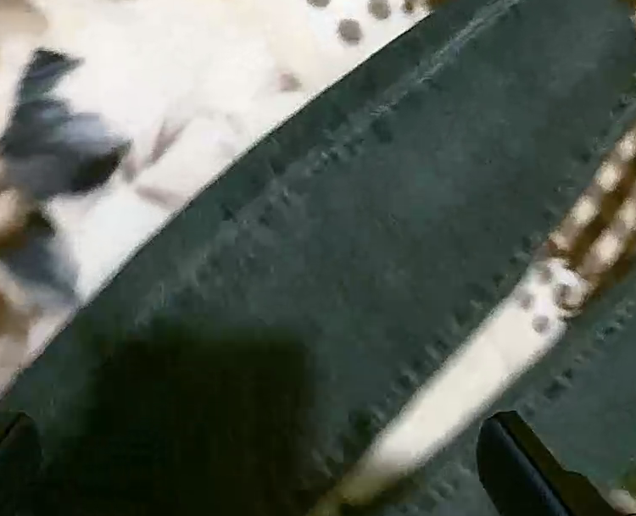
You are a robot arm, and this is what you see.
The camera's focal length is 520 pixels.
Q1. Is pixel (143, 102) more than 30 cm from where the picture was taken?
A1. no

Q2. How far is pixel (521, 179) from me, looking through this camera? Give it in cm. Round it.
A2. approximately 25 cm

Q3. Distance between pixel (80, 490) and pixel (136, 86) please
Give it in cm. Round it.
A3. approximately 19 cm

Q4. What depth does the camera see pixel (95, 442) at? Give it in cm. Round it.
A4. approximately 21 cm

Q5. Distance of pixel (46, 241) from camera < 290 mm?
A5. yes

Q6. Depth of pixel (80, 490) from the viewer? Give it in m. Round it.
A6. approximately 0.21 m

